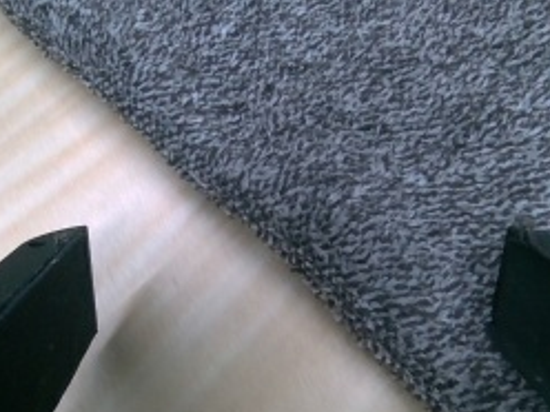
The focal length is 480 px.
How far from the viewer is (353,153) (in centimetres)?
9.9

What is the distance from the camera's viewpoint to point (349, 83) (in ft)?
0.347

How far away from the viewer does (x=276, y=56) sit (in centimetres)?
10.9

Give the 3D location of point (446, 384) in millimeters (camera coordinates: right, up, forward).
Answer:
(30, -31, 83)

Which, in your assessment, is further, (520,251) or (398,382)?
(398,382)

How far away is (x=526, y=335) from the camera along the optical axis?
0.259ft

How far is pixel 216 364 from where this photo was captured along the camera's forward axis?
0.102 meters

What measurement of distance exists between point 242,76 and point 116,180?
0.041 m

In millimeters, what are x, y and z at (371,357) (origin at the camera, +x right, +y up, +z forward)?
(20, -32, 102)

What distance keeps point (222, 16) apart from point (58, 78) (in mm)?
50

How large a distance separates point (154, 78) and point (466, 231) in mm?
74

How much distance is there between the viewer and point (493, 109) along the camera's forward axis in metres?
0.102

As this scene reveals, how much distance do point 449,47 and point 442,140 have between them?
2.3 centimetres

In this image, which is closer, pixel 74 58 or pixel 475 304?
pixel 475 304

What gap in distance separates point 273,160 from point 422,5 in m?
0.052

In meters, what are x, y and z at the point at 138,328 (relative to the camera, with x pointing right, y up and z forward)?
(-0.030, -0.027, 0.105)

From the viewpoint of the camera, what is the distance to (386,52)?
4.27 inches

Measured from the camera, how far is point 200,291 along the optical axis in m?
0.108

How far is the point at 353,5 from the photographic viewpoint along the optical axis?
11.5cm

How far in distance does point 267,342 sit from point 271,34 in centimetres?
6.9
